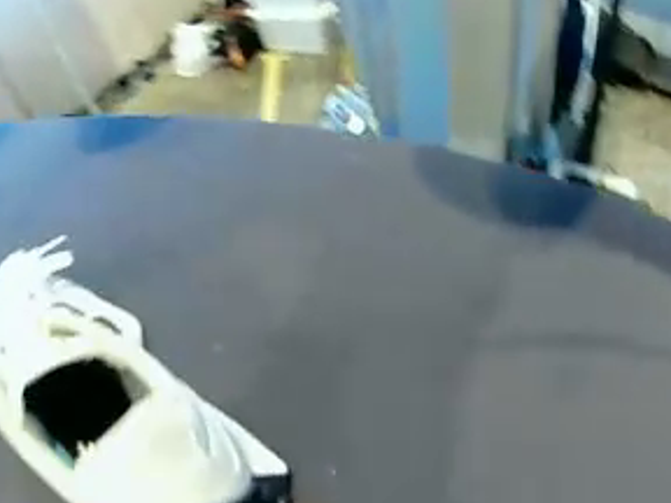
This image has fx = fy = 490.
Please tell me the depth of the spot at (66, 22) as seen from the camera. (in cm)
196 cm

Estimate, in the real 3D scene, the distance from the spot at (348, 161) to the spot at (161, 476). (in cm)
31 cm

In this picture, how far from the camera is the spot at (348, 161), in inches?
16 in

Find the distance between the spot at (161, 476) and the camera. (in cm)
16 cm

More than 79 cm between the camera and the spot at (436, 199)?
no

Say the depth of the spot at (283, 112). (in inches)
77 in

